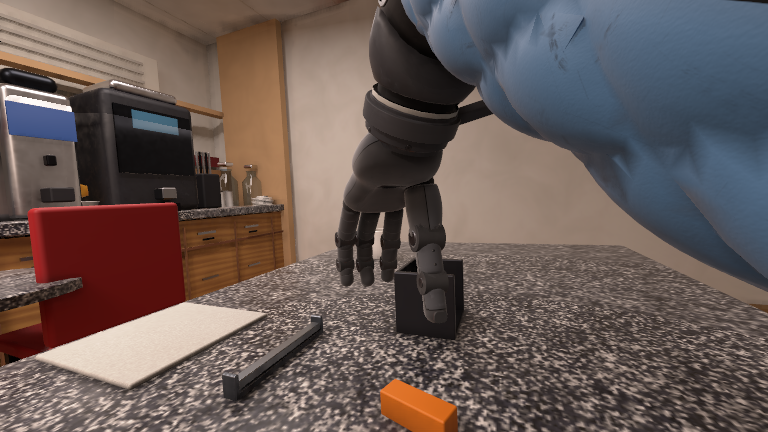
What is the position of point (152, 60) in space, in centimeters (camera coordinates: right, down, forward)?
(-231.2, -155.3, 299.7)

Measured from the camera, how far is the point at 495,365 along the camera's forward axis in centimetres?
36.5

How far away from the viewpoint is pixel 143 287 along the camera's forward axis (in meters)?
1.236

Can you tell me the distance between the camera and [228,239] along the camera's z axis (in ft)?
8.789

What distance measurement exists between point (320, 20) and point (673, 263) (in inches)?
148.62

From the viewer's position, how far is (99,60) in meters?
2.580

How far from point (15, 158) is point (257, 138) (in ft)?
6.406

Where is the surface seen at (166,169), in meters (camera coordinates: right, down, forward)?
(-1.587, -0.339, 2.190)

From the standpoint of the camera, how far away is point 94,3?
2695mm

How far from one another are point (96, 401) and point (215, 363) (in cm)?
11.5

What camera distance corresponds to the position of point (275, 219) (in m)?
3.236

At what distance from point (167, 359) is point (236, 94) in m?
3.665

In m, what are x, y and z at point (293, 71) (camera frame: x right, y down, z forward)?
(-0.989, -1.579, 3.279)

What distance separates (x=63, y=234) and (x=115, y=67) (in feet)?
8.452

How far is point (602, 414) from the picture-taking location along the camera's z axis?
28.0 cm

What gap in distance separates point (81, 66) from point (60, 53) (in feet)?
0.441

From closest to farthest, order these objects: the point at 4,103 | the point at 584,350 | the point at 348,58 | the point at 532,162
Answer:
the point at 584,350 → the point at 4,103 → the point at 532,162 → the point at 348,58

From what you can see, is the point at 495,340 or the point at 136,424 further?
the point at 495,340

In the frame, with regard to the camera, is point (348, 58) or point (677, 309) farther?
point (348, 58)

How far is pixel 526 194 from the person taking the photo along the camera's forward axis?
2.536m

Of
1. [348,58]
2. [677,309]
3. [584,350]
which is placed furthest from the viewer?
[348,58]

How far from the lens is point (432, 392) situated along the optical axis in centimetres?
32.1

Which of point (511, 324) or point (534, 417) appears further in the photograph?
point (511, 324)
